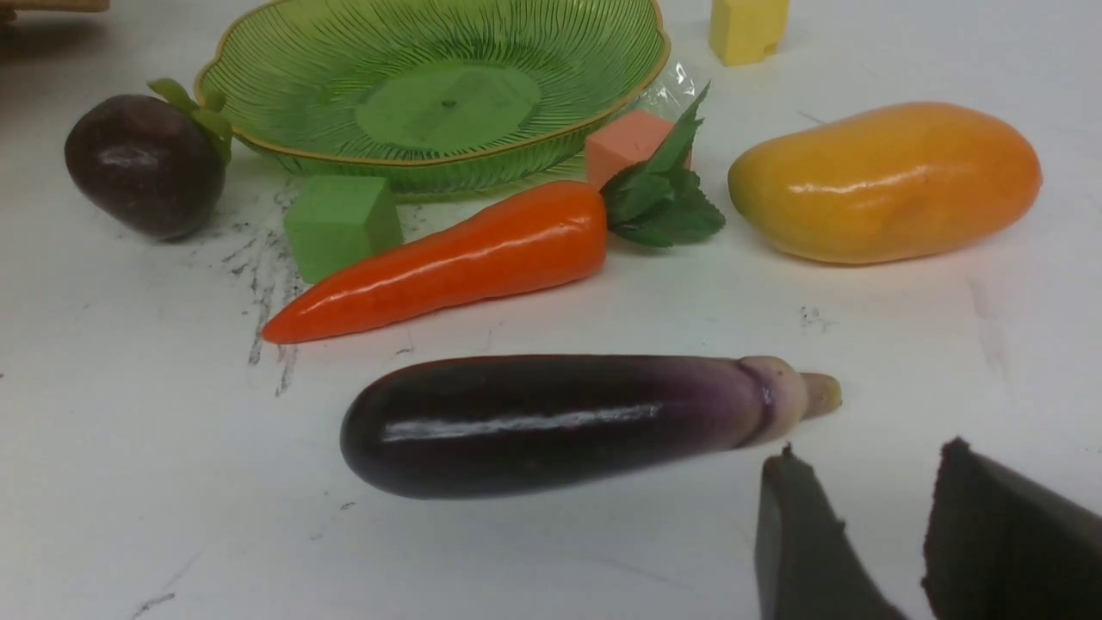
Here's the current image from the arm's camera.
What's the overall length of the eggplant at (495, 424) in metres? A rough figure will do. About 0.17 meters
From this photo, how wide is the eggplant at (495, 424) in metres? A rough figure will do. About 0.04 meters
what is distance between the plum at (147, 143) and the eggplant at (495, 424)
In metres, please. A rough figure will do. About 0.20 meters
